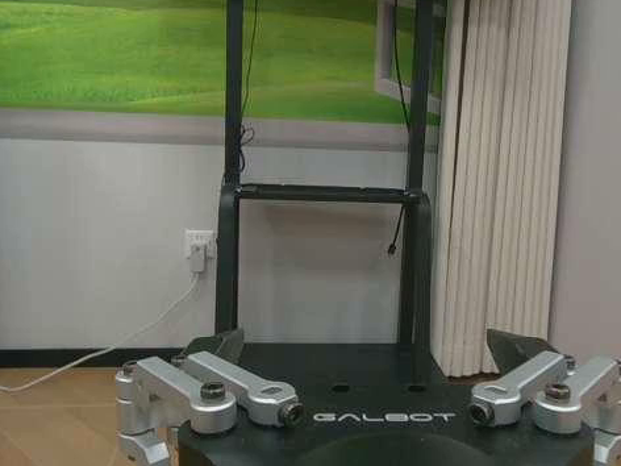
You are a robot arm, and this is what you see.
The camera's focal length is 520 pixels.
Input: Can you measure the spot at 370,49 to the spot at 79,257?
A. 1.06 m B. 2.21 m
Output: A
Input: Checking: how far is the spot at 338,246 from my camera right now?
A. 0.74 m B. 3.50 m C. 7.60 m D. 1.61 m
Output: D
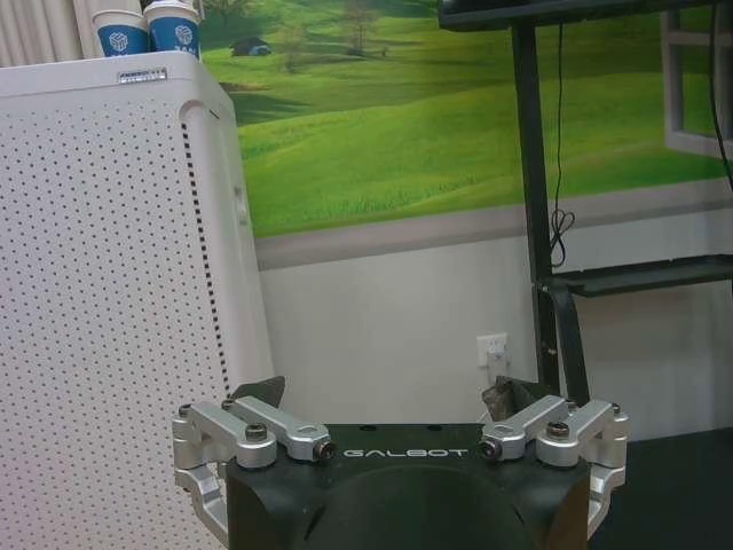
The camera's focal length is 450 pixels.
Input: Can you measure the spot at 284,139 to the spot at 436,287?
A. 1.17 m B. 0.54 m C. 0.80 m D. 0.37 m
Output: B
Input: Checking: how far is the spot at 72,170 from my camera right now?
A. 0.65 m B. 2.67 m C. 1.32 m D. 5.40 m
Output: A
